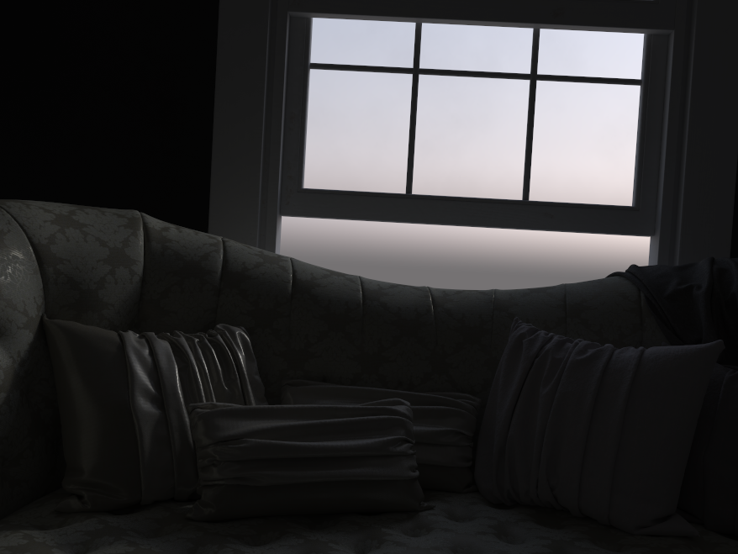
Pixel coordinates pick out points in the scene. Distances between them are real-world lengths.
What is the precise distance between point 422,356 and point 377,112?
3.50ft

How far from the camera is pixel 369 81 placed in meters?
2.75

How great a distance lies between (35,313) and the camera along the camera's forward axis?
178 centimetres

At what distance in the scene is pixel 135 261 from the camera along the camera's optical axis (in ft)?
6.62

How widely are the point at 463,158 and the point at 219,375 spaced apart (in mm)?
1327

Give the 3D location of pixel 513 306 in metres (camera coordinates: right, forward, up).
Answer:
(0.42, 2.17, -0.09)

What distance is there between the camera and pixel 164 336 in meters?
1.92

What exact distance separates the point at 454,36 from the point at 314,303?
1.22 meters

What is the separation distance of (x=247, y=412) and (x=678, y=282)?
4.11 feet

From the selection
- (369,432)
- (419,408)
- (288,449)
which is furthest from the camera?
(419,408)

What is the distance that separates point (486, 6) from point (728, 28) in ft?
2.74

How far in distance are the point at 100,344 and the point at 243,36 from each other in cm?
136

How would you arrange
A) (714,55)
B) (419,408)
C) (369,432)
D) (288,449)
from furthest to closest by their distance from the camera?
1. (714,55)
2. (419,408)
3. (369,432)
4. (288,449)

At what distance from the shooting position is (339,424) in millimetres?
1685

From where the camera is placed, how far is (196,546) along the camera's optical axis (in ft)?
4.72

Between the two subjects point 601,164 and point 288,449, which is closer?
point 288,449

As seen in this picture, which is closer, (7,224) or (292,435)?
(292,435)

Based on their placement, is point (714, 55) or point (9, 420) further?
point (714, 55)

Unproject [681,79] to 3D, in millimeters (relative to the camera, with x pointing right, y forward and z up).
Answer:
(1097, 2622, 694)

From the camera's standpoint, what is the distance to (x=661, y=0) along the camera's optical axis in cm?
262

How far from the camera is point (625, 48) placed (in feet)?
8.88

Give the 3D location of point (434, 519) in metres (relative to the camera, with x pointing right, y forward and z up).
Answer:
(0.15, 1.64, -0.54)

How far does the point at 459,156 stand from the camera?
2738mm
